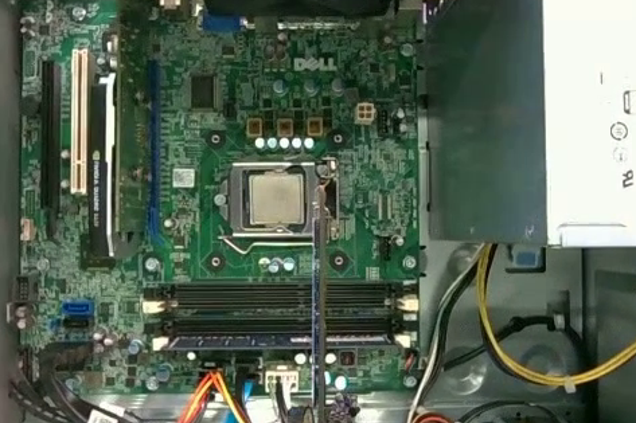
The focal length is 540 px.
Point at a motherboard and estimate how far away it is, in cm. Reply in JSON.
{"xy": [187, 136], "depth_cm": 32.8}
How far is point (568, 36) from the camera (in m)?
0.19
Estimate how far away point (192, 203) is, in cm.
32.7
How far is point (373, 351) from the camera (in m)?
0.33
